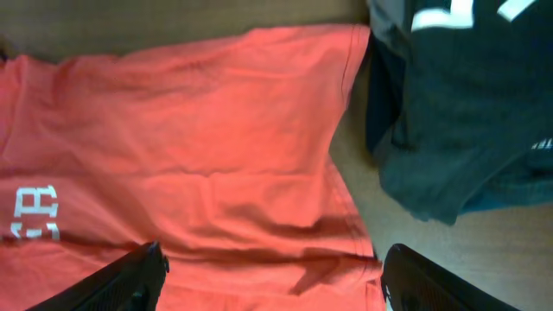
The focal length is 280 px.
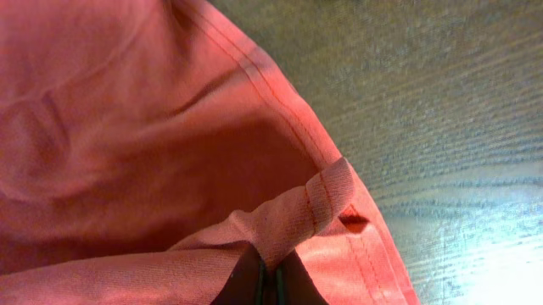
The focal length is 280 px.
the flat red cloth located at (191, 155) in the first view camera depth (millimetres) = 302
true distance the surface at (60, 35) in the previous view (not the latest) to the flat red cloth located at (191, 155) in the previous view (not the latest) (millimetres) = 215
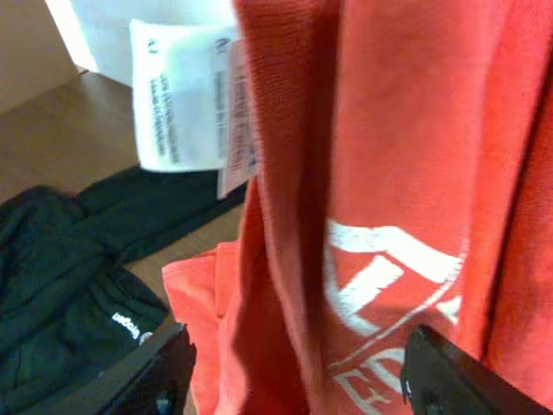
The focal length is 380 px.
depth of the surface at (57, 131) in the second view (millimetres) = 190
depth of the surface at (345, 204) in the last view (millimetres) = 80
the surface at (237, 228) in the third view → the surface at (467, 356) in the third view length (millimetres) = 469
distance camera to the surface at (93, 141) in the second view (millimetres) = 182
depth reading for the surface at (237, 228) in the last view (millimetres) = 531
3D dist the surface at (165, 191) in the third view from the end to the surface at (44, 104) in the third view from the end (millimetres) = 182
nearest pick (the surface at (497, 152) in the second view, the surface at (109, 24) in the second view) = surface at (497, 152) in the second view
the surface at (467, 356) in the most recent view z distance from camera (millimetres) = 71
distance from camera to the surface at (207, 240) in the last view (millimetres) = 518
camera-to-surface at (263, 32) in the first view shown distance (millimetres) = 294
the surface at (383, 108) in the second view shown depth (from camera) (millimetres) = 144
